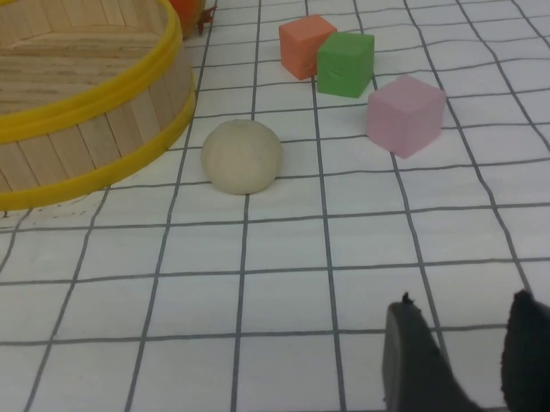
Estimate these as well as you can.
The estimated depth of pixel (79,161) from the camera is 13 in.
From the lens, pixel (6,200) is about 13 in away.
Looking at pixel (139,375) and pixel (539,218), the camera sits closer to pixel (139,375).
The distance of pixel (539,218) from pixel (286,209) is about 5 in.
The distance from the camera to pixel (286,209) is 12 in.
Between pixel (119,43) and pixel (79,161), the distance is 6 in.
The real-world distance between pixel (200,220) and pixel (6,200) is approximately 5 in.
